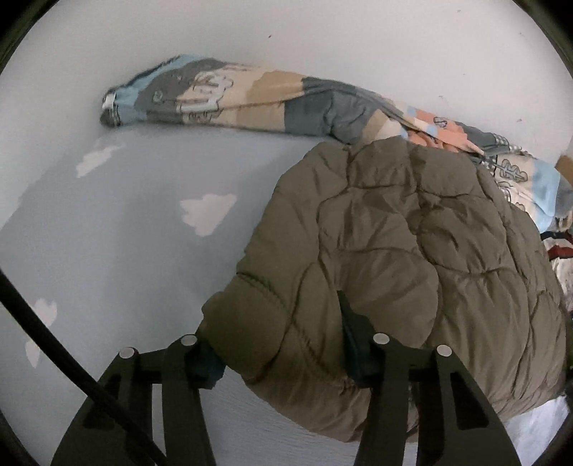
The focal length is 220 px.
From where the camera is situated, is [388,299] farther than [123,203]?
No

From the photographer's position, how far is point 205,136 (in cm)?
43.6

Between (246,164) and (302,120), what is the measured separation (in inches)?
7.08

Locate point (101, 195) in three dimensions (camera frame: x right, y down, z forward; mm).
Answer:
(-317, -75, 277)

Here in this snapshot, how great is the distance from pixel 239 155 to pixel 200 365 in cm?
38.1

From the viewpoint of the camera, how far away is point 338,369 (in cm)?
8.3

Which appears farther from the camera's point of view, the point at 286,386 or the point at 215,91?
the point at 215,91

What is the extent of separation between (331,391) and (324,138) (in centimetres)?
51.6

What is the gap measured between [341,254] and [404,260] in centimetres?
4.7

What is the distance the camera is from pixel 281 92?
0.406 meters

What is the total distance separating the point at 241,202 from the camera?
295 mm

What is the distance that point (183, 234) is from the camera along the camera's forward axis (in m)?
0.246

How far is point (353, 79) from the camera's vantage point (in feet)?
2.230

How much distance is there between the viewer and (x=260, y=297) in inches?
3.84

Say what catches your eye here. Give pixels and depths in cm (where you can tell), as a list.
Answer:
- rolled patchwork quilt [222, 97]: 42.4 cm
- olive quilted jacket [411, 244]
- white wall [322, 43]

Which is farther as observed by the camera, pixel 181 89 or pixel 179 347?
pixel 181 89

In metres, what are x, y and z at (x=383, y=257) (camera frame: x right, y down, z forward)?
(0.070, 0.013, 0.147)

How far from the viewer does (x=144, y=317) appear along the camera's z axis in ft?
0.564
